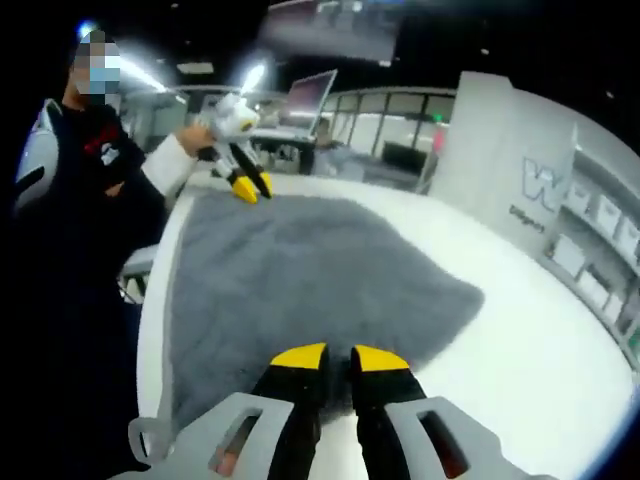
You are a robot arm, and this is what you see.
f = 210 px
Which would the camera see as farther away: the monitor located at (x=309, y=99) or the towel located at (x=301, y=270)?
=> the monitor
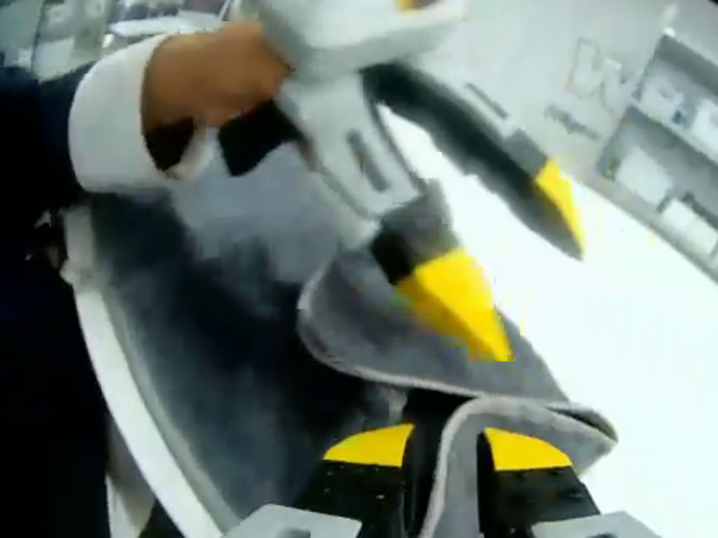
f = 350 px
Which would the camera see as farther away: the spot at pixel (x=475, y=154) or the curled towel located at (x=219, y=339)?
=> the curled towel located at (x=219, y=339)
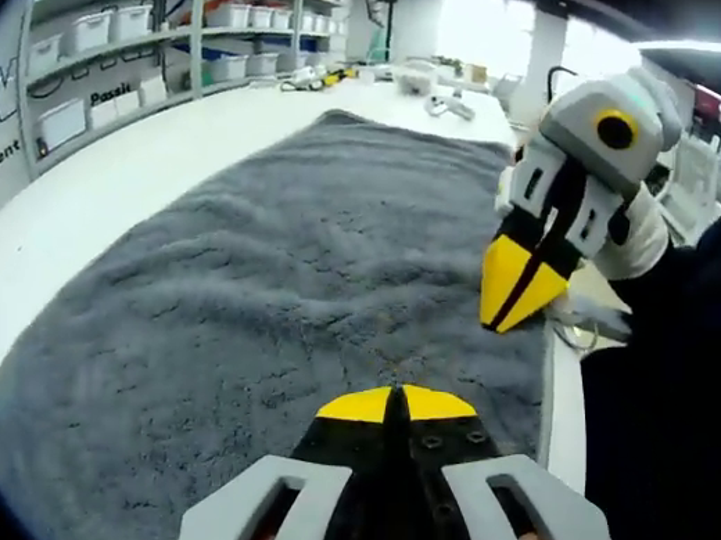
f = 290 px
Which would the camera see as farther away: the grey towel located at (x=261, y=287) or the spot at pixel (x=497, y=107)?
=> the spot at pixel (x=497, y=107)
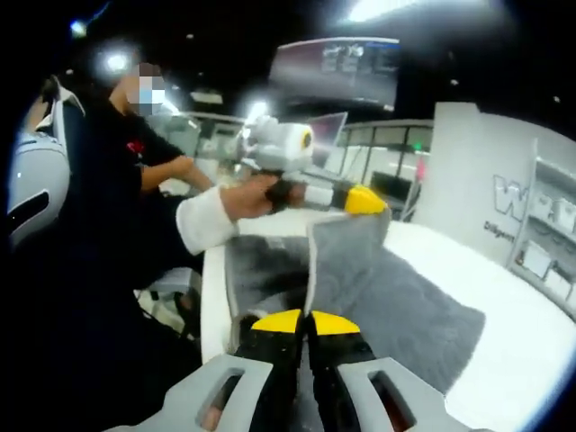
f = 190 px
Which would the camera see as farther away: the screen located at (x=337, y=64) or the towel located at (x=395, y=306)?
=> the screen
